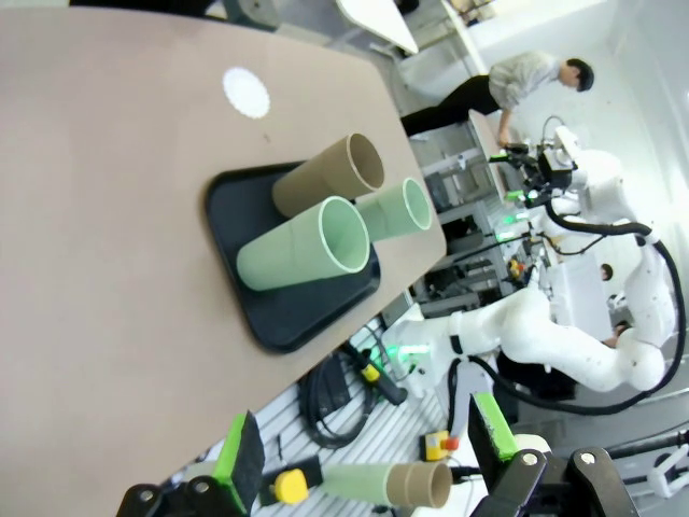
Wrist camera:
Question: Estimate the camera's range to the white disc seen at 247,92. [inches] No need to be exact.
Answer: The depth is 23 inches.

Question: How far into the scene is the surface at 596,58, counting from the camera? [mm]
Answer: 3154 millimeters, roughly.

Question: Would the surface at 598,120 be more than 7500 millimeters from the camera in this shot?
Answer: no

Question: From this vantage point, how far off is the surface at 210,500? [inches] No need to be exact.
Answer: Roughly 3 inches from the viewpoint.

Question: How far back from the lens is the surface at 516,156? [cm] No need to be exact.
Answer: Roughly 75 centimeters.

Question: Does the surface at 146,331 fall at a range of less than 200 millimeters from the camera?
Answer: no

